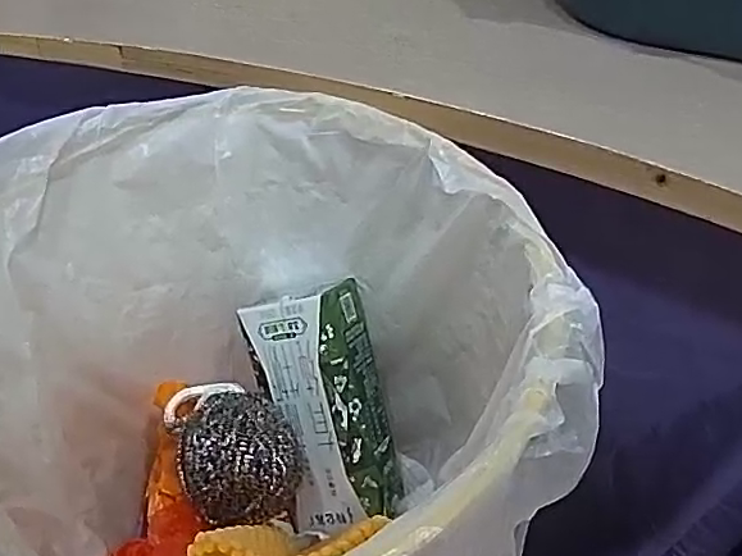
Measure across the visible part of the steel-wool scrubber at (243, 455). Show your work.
Physical size ~ 5.6 cm
Edge pixels: (178, 458), (303, 454)
Size in the image = sqrt((303 - 178)**2 + (458 - 454)**2) = 125 px
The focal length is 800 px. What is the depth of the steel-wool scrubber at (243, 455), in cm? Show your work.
Depth = focal length * physical size / size in the image = 800 * 5.6 / 125 = 35.8 cm
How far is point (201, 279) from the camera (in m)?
0.396
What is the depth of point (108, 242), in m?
0.366
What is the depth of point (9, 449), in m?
0.332
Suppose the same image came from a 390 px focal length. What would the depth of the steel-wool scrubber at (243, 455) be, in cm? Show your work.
Depth = focal length * physical size / size in the image = 390 * 5.6 / 125 = 17.5 cm
